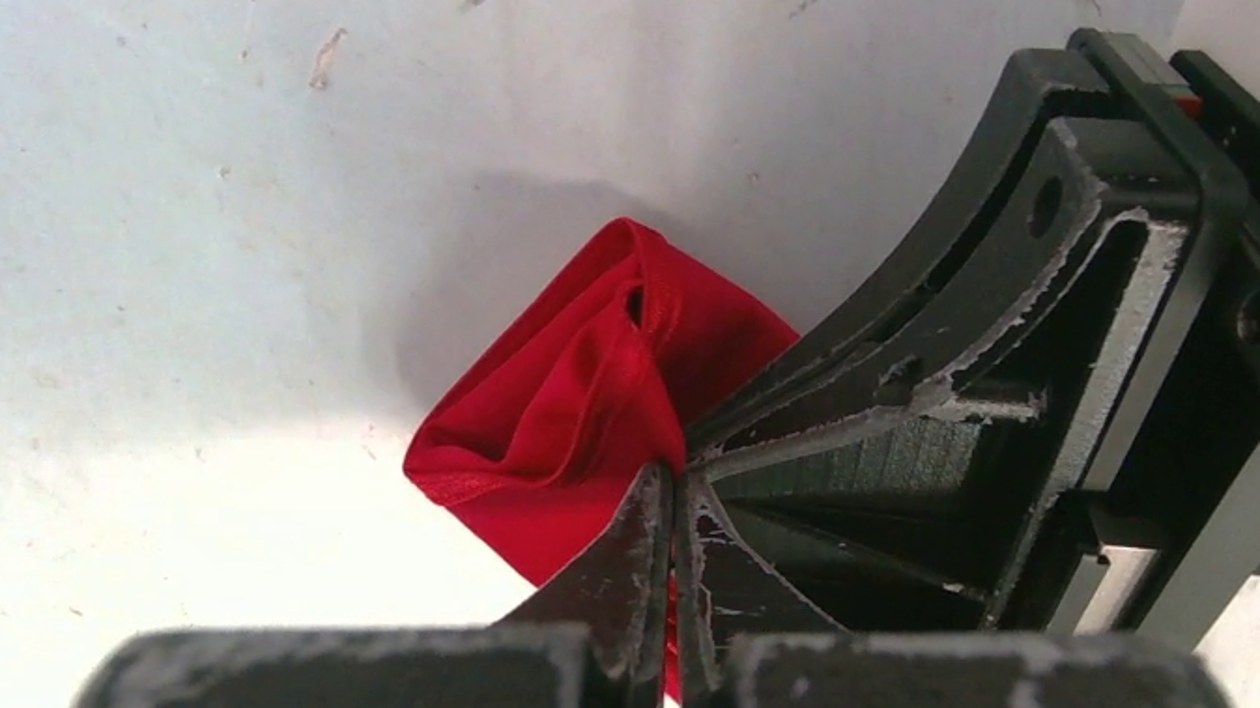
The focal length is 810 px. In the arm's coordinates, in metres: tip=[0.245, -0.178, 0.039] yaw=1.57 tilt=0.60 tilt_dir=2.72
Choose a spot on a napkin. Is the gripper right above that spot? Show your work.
Napkin: pixel (565, 411)
Where the gripper would land: (640, 427)
Gap right in the picture ≈ -0.019 m
Gap up in the picture ≈ 0.014 m
Picture right, in the arm's axes = (cos(yaw), sin(yaw)) = (cos(1.57), sin(1.57)) = (0.001, 1.000)
Picture up, in the arm's axes = (-sin(yaw), cos(yaw)) = (-1.000, 0.001)
Move = gap right · picture right + gap up · picture up = -0.019 · (0.001, 1.000) + 0.014 · (-1.000, 0.001) = (-0.014, -0.019) m
Goal = tip + move = (0.245, -0.178) + (-0.014, -0.019) = (0.231, -0.197) m
Distance to move = √((-0.014)² + (-0.019)²) = 0.024 m
Lined up (within 0.02 m)? 0.024 ≥ 0.02, so no
